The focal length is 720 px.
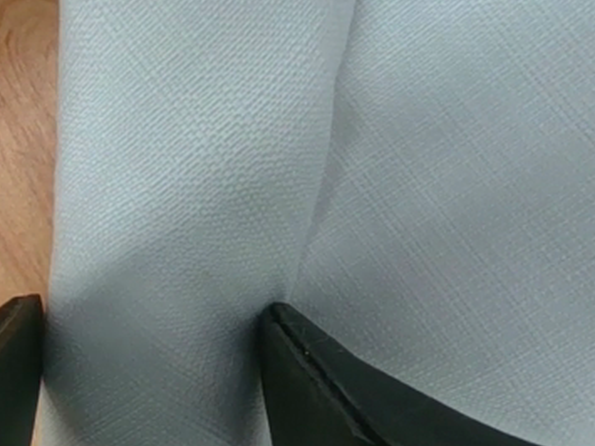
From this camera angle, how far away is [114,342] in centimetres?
13.4

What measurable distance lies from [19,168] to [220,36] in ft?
0.18

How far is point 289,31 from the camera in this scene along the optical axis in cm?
13.1

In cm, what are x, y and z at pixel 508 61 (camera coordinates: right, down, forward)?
(3.9, -3.1, 14.8)

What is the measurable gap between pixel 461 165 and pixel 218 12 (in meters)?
0.06

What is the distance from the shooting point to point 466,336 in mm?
156

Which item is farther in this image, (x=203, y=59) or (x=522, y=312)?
(x=522, y=312)

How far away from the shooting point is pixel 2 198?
148mm

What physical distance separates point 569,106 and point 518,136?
0.01m

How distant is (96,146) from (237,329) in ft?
0.14

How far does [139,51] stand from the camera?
12.6 cm

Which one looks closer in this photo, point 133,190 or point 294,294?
point 133,190

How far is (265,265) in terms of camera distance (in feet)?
0.46

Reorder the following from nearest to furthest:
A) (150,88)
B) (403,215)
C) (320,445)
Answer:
1. (320,445)
2. (150,88)
3. (403,215)

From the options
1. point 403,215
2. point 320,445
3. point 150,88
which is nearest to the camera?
point 320,445

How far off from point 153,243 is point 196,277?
0.01 meters

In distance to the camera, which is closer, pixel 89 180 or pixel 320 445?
pixel 320 445

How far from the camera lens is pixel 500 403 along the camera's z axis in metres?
0.16

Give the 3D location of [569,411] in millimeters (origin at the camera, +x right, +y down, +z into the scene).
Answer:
(55, 39, 162)

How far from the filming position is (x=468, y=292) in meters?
0.15

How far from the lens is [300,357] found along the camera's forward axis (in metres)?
0.12

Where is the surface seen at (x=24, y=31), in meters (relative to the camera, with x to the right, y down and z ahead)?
(-0.057, -0.040, 0.143)

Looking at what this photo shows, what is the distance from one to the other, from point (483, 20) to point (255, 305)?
0.228ft
